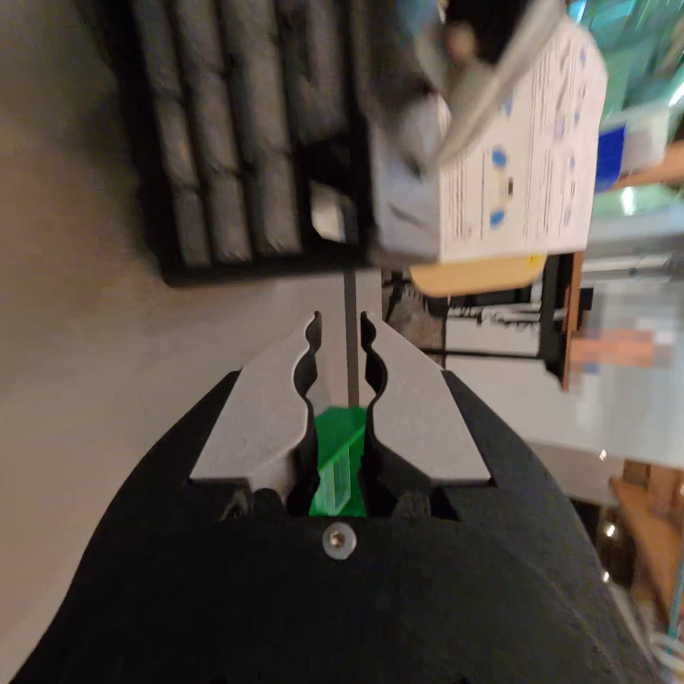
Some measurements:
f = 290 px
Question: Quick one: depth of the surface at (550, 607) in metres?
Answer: Approximately 0.042 meters.

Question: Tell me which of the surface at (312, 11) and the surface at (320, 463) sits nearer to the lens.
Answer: That's the surface at (312, 11).

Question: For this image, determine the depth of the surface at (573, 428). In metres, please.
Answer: The camera is 3.917 meters from the surface at (573, 428).

